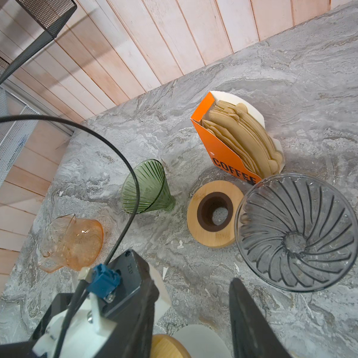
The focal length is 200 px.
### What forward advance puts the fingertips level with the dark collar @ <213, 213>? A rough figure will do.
Approximately 21 centimeters.

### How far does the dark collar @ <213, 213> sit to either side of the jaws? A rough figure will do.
Right 4 centimeters.

